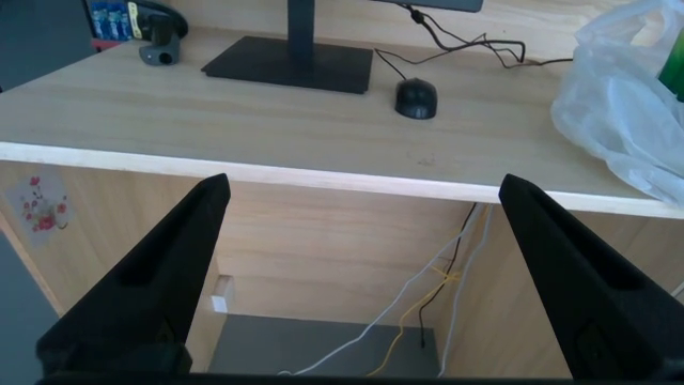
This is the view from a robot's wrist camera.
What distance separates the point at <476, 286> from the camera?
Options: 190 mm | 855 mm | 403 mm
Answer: 855 mm
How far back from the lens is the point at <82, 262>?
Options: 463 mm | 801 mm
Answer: 463 mm
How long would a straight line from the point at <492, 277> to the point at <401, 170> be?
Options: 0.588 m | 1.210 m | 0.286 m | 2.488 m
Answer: 0.588 m
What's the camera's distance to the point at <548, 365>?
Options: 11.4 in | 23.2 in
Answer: 23.2 in
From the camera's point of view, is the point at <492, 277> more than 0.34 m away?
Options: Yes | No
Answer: Yes
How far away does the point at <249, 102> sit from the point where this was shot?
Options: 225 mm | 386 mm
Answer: 386 mm
